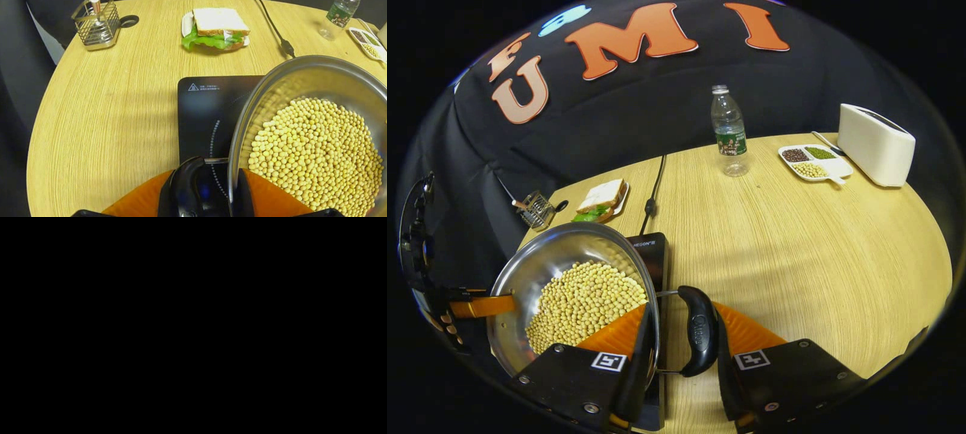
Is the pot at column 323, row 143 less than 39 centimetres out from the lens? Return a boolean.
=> True
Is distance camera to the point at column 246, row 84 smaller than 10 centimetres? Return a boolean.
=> False
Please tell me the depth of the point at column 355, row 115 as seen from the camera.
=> The depth is 20.1 centimetres.
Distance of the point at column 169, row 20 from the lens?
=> Roughly 42.0 centimetres from the viewpoint.
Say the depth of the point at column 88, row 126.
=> It's roughly 27.1 centimetres from the lens.
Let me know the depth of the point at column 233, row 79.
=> 25.0 centimetres from the camera.
